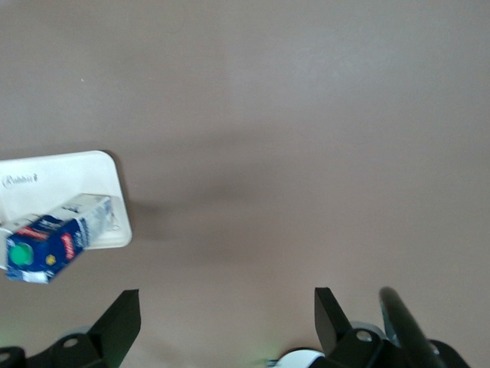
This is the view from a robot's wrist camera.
Q: For a two-finger grasp, how wide is the green cap at 21,254? Tell me briefly.
A: Around 1.5 in, I'd say.
Q: For this image, determine the depth of the green cap at 21,254. Tell me briefly.
A: The depth is 18.0 in.
